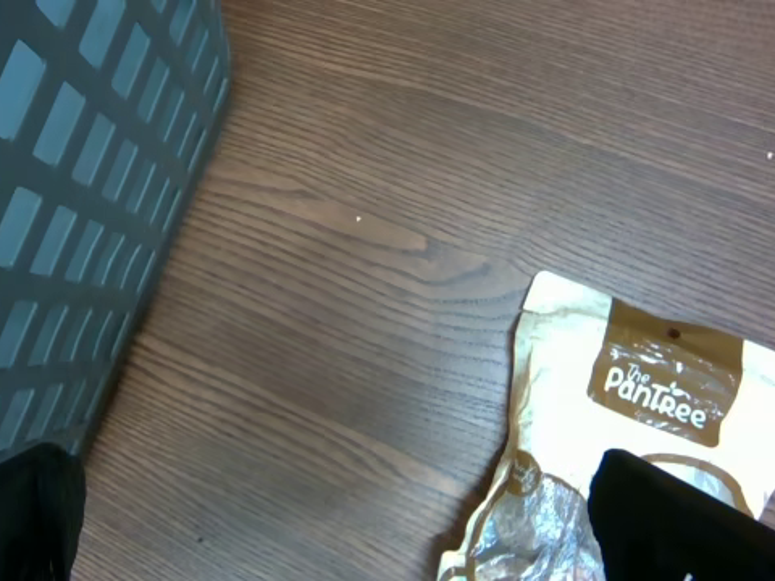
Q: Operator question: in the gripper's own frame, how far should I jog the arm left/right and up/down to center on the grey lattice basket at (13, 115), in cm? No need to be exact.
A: left 9, then up 5
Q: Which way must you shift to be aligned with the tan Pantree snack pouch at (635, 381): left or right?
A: right
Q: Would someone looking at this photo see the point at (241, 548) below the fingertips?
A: yes
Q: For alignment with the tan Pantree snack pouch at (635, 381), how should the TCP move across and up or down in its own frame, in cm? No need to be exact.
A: right 16, then down 9
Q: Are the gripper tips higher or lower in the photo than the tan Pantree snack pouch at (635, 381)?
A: lower
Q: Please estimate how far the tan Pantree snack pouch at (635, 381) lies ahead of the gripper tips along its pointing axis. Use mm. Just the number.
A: 155
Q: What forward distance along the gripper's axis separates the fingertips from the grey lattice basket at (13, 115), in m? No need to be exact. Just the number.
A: 0.09
